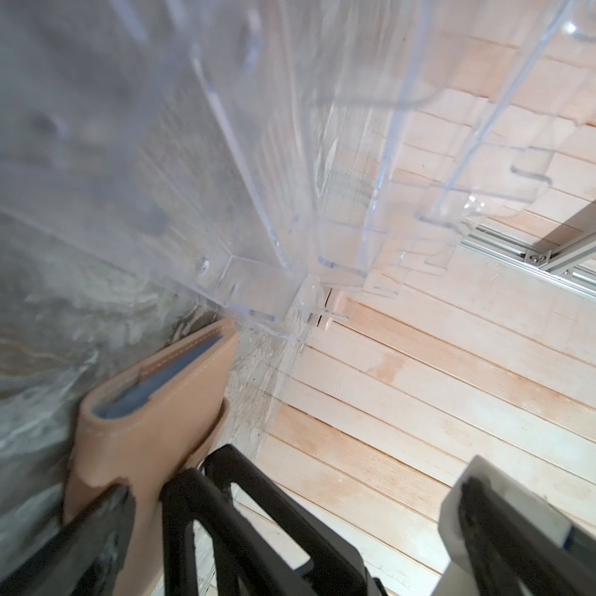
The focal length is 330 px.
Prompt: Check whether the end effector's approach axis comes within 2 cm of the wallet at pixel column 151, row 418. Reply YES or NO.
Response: NO

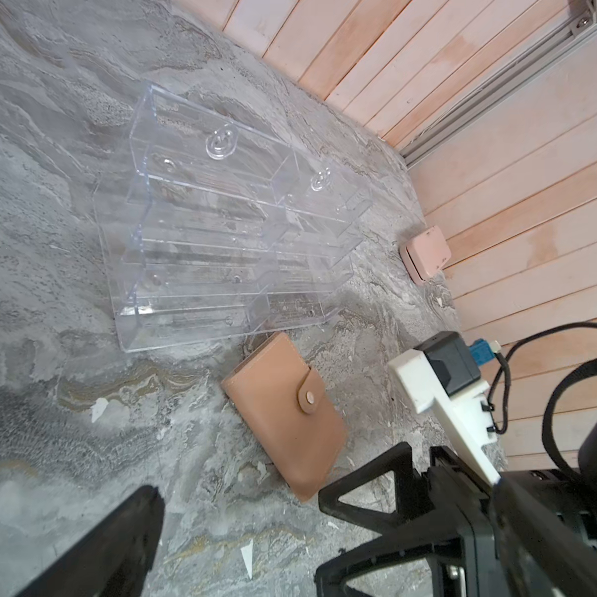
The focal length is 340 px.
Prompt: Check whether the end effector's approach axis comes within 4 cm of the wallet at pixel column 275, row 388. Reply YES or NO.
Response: NO

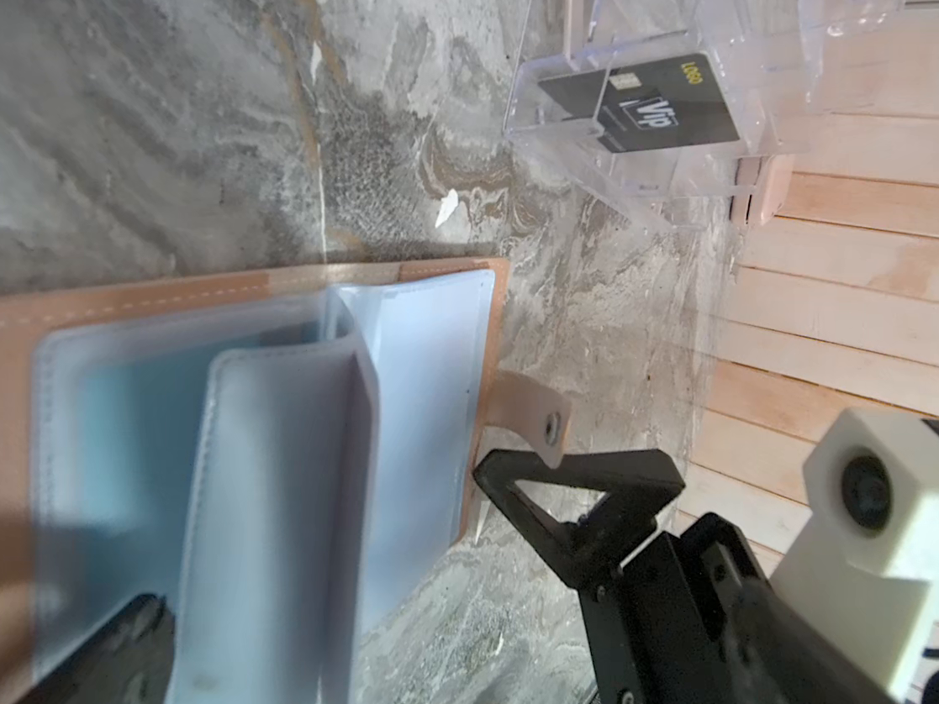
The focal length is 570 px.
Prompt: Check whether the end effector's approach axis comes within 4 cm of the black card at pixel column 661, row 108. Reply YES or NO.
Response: NO

